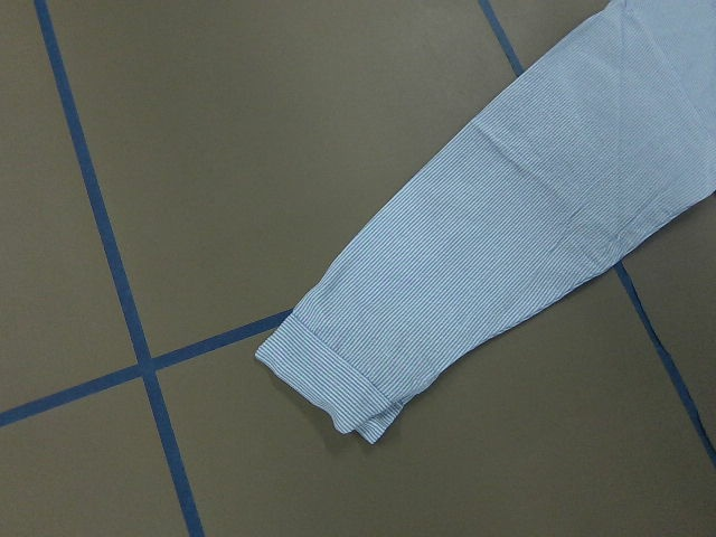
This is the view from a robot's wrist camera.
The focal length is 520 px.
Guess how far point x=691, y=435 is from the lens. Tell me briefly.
42.6 cm.

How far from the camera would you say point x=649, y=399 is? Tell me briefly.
43.0 cm.

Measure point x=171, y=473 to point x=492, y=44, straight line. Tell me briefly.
Straight line: 47.4 cm.

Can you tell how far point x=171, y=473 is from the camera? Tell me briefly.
Point x=171, y=473 sits about 37.7 cm away.

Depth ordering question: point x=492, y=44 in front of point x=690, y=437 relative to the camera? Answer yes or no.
No

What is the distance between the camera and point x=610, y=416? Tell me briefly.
Close to 42.3 cm.

